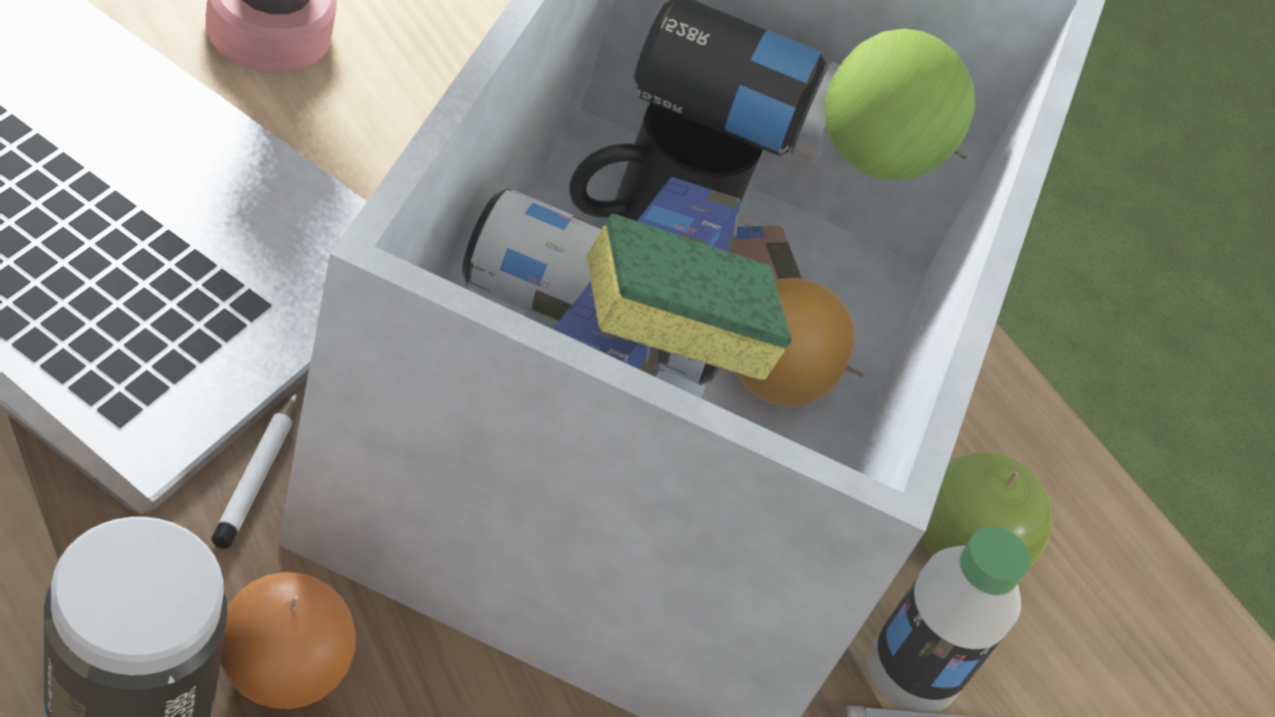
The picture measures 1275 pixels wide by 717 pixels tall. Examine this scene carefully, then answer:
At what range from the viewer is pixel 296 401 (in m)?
0.963

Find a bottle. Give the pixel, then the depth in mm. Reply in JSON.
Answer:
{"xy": [949, 621], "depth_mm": 880}

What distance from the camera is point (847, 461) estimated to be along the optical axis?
1.025 meters

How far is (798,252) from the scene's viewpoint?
1.114 metres

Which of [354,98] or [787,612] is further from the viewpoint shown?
[354,98]

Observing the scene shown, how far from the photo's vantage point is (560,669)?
89.6cm

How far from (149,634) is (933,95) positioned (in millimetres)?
458

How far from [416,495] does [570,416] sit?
113 millimetres

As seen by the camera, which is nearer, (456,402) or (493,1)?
(456,402)

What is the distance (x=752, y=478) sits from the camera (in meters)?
0.745

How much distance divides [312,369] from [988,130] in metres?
0.438

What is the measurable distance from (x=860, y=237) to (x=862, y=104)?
209 millimetres

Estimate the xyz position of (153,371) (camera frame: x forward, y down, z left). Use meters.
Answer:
(0.939, 0.007, 0.244)

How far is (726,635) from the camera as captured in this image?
0.827 meters

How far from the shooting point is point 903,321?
43.33 inches

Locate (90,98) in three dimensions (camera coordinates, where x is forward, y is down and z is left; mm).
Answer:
(1040, -146, 306)

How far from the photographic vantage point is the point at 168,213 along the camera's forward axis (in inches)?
39.50

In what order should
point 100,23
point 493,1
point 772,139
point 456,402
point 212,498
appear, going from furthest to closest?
point 493,1 > point 100,23 > point 772,139 > point 212,498 > point 456,402

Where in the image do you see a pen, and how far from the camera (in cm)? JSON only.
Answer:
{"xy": [253, 477], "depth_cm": 91.7}
